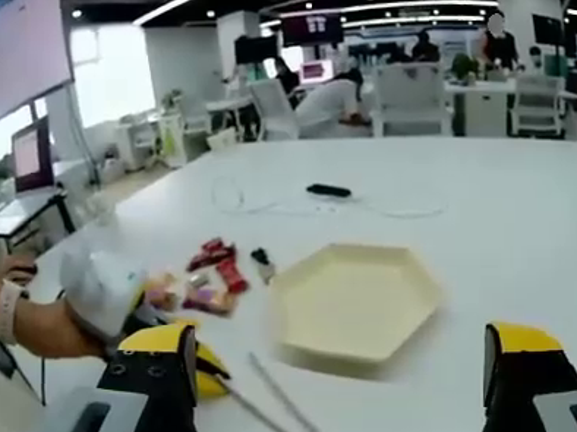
Do you think point 366,257 or point 265,330 is closer to the camera?
=> Should be point 265,330.
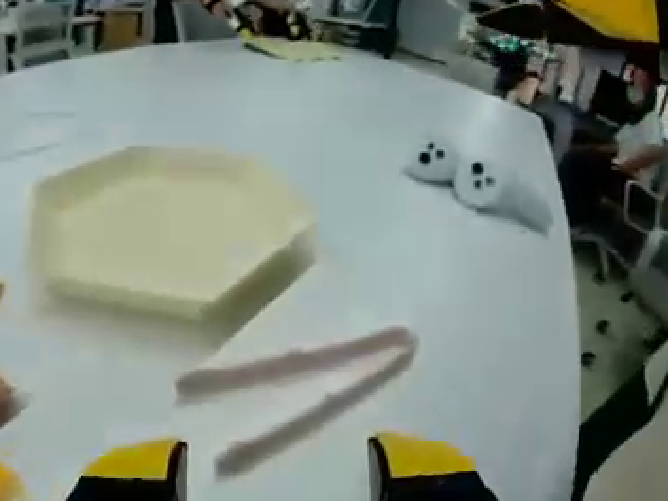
Do you think point 564,293 or point 33,284 is closer to the camera?
=> Should be point 33,284.
